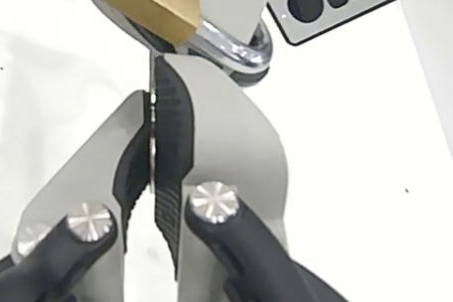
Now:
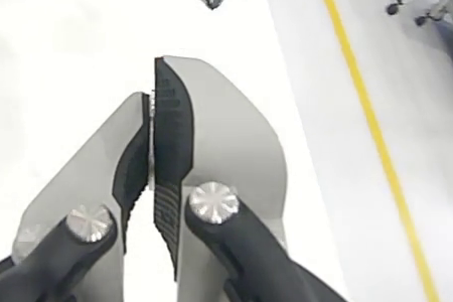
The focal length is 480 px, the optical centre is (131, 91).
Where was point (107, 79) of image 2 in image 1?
hidden
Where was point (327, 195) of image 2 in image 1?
out of view
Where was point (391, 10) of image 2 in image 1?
out of view
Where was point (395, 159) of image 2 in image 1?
out of view
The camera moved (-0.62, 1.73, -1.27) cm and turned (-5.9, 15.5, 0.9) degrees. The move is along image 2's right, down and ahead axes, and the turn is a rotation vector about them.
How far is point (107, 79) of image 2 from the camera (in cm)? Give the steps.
Match in image 1: hidden, so can't triangulate
Depth ≈ 42.6 cm
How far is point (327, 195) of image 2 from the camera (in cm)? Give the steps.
Match in image 1: out of view, so can't triangulate
Depth ≈ 170.4 cm
